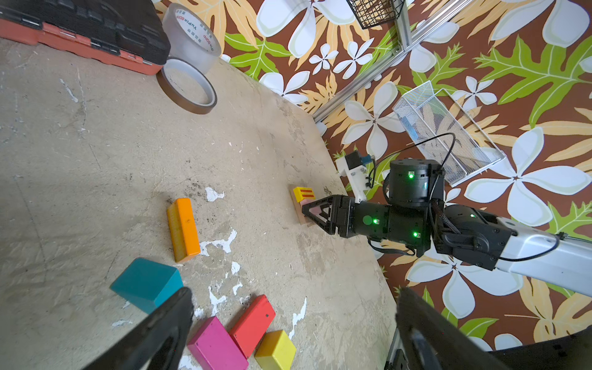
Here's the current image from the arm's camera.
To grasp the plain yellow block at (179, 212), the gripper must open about 29 millimetres.
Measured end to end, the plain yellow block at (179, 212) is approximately 60 millimetres.
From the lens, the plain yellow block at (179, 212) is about 216 millimetres away.
